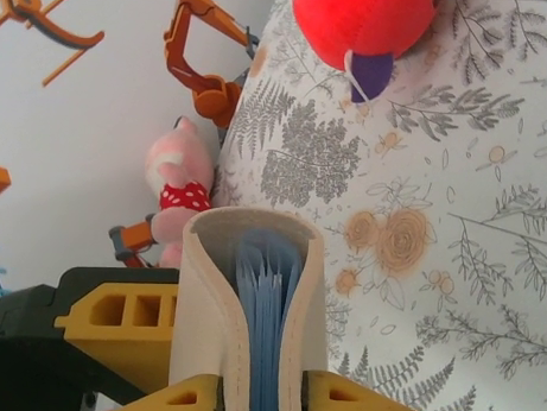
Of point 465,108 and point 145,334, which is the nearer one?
point 145,334

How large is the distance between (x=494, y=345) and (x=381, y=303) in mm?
83

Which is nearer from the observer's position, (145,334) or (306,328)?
(306,328)

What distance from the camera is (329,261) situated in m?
0.364

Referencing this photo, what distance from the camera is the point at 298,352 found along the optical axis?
0.263 feet

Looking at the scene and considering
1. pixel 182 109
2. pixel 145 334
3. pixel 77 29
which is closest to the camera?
pixel 145 334

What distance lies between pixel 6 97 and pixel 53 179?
0.115m

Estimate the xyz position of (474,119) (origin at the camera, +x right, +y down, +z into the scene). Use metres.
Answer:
(0.119, -0.051, 0.283)

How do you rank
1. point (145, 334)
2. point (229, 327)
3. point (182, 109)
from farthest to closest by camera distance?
point (182, 109), point (145, 334), point (229, 327)

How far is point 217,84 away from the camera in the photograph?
68.4cm

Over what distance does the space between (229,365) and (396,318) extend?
232mm

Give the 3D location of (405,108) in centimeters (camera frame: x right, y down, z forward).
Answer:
(9.3, -6.8, 33.7)

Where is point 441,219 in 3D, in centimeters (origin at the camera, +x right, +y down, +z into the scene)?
(10.1, 0.8, 28.3)

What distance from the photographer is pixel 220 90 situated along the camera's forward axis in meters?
0.686

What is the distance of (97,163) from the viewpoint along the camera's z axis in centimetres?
63.6

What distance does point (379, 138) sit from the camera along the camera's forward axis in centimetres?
35.3

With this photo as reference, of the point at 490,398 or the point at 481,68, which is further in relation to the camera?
the point at 481,68

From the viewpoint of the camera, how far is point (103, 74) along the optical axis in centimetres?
61.4

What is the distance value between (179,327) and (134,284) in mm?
36

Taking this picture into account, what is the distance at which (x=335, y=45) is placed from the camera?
1.008ft

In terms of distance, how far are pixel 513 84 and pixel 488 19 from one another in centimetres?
5.5

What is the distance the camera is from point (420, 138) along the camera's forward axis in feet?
1.036

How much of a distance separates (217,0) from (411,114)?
42.9cm
